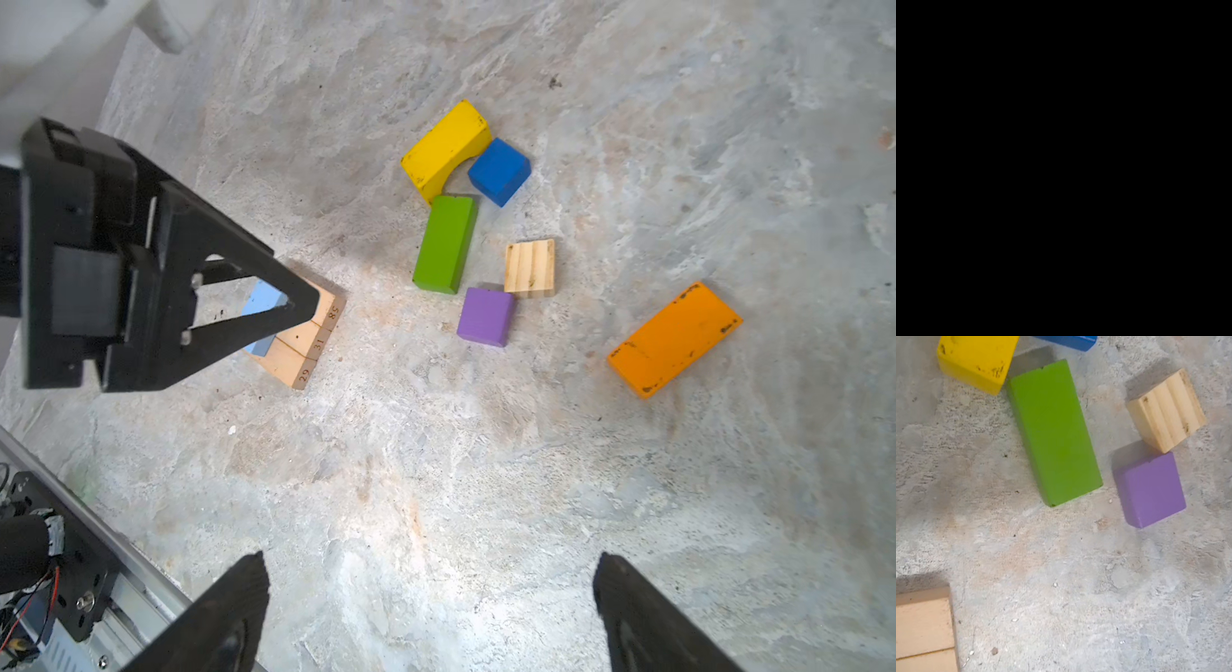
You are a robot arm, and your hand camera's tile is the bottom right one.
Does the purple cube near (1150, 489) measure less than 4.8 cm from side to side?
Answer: yes
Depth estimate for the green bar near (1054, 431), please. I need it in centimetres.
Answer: 15.9 cm
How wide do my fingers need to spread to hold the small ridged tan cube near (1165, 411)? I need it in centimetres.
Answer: 3.3 cm
